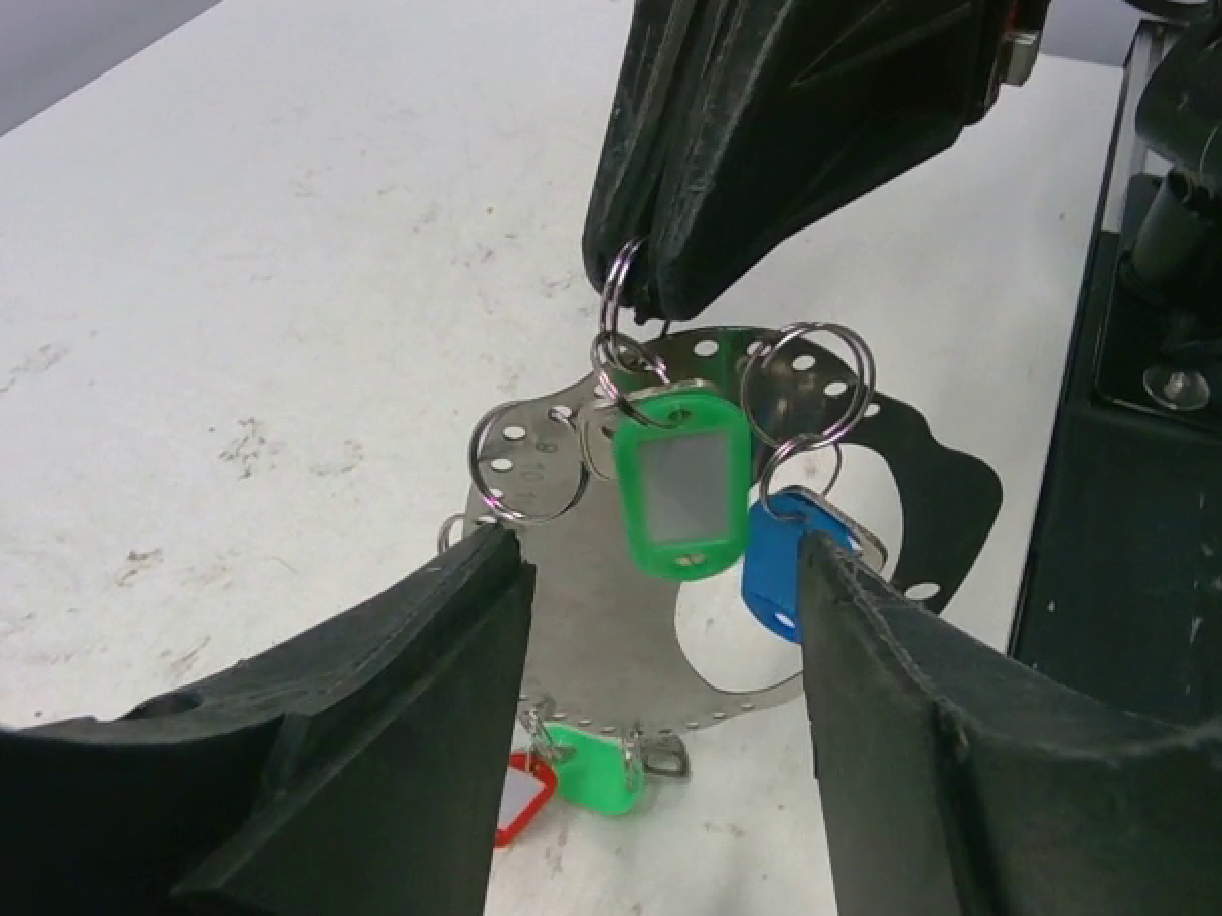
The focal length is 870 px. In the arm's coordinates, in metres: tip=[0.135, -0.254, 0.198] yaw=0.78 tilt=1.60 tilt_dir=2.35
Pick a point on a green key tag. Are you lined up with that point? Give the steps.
Green key tag: at (681, 462)
Spot straight below the gripper: (655, 542)
Offset right in the picture ≈ 0.005 m
Offset up in the picture ≈ 0.005 m
Picture right, in the arm's axes = (cos(yaw), sin(yaw)) = (cos(0.78), sin(0.78)) = (0.711, 0.703)
Picture up, in the arm's axes = (-sin(yaw), cos(yaw)) = (-0.703, 0.711)
Move = offset right * picture right + offset up * picture up = 0.005 * (0.711, 0.703) + 0.005 * (-0.703, 0.711) = (0.000, 0.007) m
Goal = tip + move = (0.135, -0.254) + (0.000, 0.007) = (0.135, -0.247) m
Distance to move = sqrt(0.000^2 + 0.007^2) = 0.007 m
Lined up (within 0.02 m)? 0.007 < 0.02, so yes
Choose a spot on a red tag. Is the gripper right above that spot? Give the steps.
Red tag: at (532, 784)
Spot straight below the gripper: (655, 542)
Offset right in the picture ≈ -0.050 m
Offset up in the picture ≈ 0.024 m, ignoring height (the point only appears below the landing spot because of the viewpoint)
Picture right, in the arm's axes = (cos(yaw), sin(yaw)) = (cos(0.78), sin(0.78)) = (0.711, 0.703)
Picture up, in the arm's axes = (-sin(yaw), cos(yaw)) = (-0.703, 0.711)
Move = offset right * picture right + offset up * picture up = -0.050 * (0.711, 0.703) + 0.024 * (-0.703, 0.711) = (-0.052, -0.018) m
Goal = tip + move = (0.135, -0.254) + (-0.052, -0.018) = (0.083, -0.272) m
Distance to move = sqrt((-0.052)^2 + (-0.018)^2) = 0.055 m
Lined up (within 0.02 m)? 0.055 >= 0.02, so no
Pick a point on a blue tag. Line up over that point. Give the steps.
Blue tag: at (776, 532)
Spot straight below the gripper: (655, 542)
Offset right in the picture ≈ 0.020 m
Offset up in the picture ≈ 0.002 m
Picture right, in the arm's axes = (cos(yaw), sin(yaw)) = (cos(0.78), sin(0.78)) = (0.711, 0.703)
Picture up, in the arm's axes = (-sin(yaw), cos(yaw)) = (-0.703, 0.711)
Move = offset right * picture right + offset up * picture up = 0.020 * (0.711, 0.703) + 0.002 * (-0.703, 0.711) = (0.013, 0.015) m
Goal = tip + move = (0.135, -0.254) + (0.013, 0.015) = (0.148, -0.239) m
Distance to move = sqrt(0.013^2 + 0.015^2) = 0.01985 m
Lined up to begin with (within 0.02 m)? 0.01985 < 0.02, so yes
